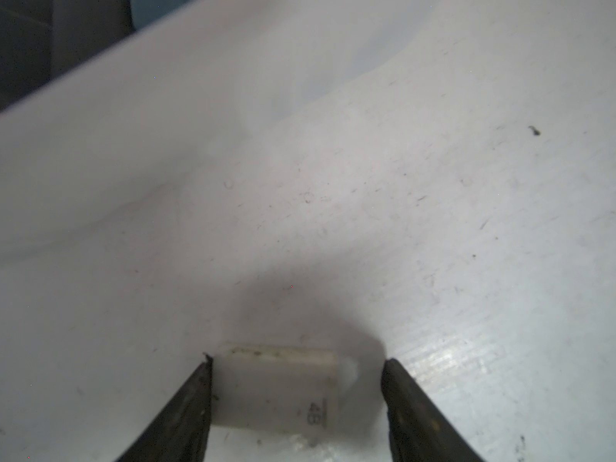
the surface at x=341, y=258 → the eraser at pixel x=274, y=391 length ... 1.9 inches
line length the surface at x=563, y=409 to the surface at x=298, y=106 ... 5.2 inches
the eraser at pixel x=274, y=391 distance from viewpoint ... 3.4 inches
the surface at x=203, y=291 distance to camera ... 3.8 inches
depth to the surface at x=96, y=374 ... 3.9 inches
